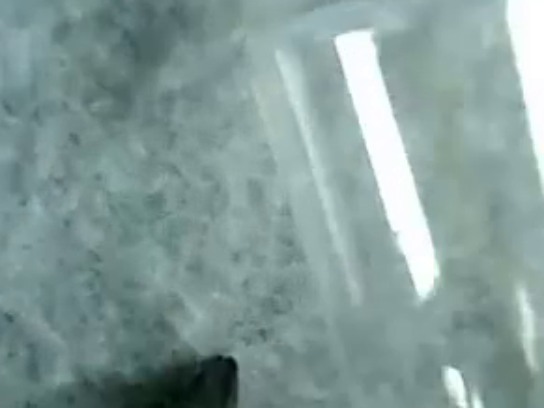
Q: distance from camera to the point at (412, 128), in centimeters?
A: 11.9
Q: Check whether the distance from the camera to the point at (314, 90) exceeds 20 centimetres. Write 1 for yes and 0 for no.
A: 0
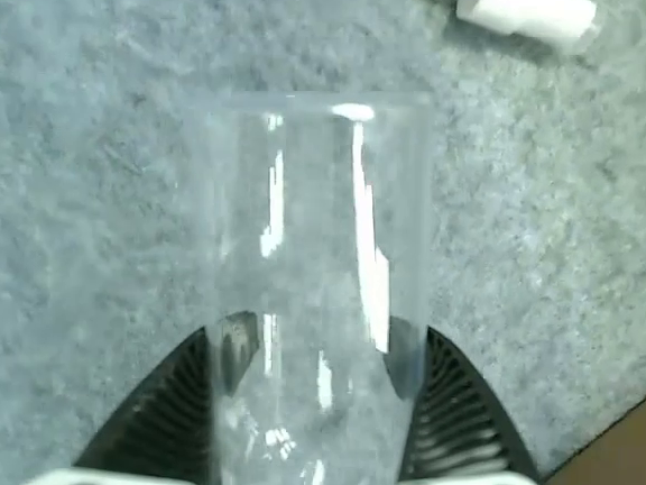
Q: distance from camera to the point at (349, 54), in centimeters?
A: 16.7
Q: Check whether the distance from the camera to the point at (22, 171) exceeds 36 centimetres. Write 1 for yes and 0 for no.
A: 0
